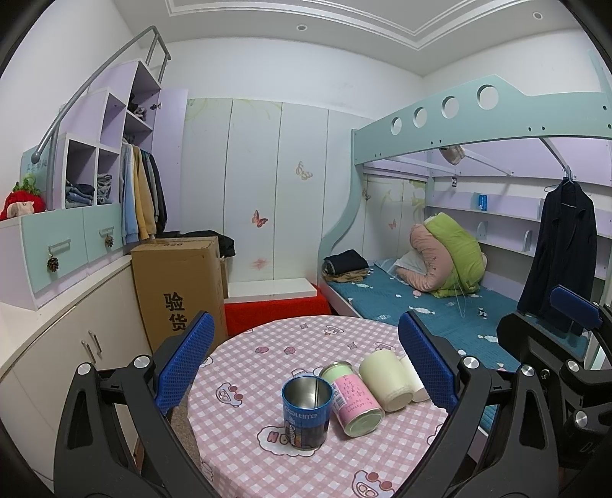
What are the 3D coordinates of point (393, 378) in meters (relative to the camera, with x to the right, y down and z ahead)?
(0.142, 0.216, 0.323)

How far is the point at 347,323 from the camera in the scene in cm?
63.9

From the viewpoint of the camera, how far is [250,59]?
4.855 feet

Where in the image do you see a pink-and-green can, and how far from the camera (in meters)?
(354,398), 0.288 meters

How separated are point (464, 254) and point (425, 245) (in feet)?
1.022

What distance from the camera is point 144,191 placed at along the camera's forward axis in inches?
42.80

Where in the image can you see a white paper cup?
(415,383)

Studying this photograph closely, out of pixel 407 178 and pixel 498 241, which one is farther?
pixel 407 178

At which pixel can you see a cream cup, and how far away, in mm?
[384, 381], 325 mm

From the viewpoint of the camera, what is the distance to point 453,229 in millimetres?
1512

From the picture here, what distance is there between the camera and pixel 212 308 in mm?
1079

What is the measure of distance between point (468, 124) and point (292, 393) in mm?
1130

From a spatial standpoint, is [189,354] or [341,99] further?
[341,99]

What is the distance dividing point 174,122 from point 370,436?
1.943 meters

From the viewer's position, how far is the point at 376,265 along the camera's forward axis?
6.911 ft

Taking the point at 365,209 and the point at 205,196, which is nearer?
the point at 205,196

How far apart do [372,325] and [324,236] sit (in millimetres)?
1352

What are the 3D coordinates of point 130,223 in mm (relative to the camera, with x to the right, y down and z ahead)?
(-930, -121, 986)

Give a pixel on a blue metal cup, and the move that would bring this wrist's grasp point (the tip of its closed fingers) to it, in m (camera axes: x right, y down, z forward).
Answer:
(307,412), offset (0.002, 0.160, 0.097)

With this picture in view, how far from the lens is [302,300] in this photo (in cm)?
156.8

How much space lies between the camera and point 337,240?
6.425ft
